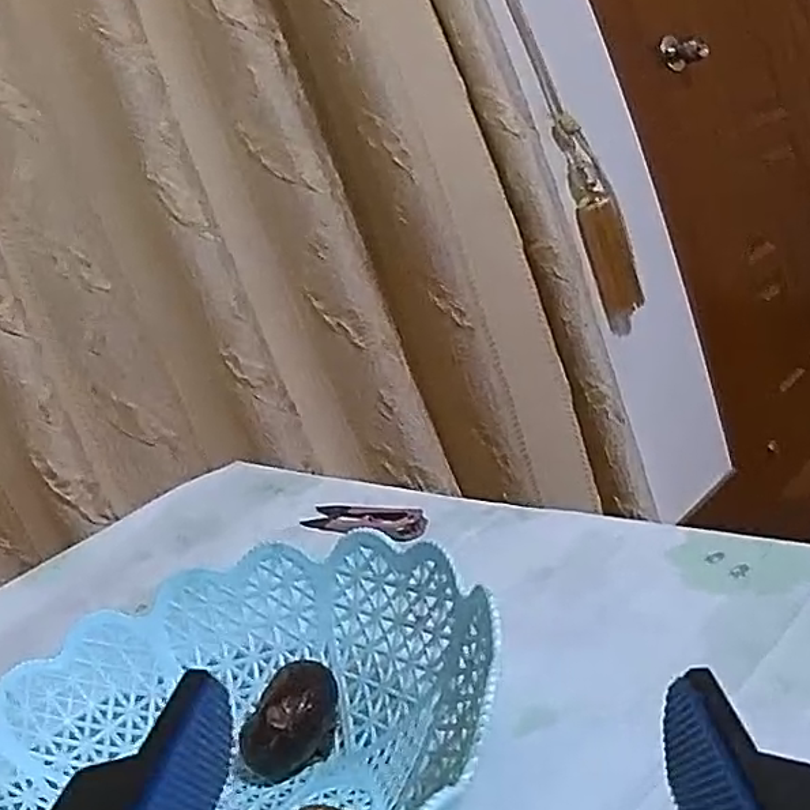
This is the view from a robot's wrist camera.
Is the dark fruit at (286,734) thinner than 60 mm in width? Yes
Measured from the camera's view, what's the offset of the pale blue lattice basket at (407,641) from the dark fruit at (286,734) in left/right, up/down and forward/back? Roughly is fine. 38 mm to the right, then 28 mm up, then 16 mm forward
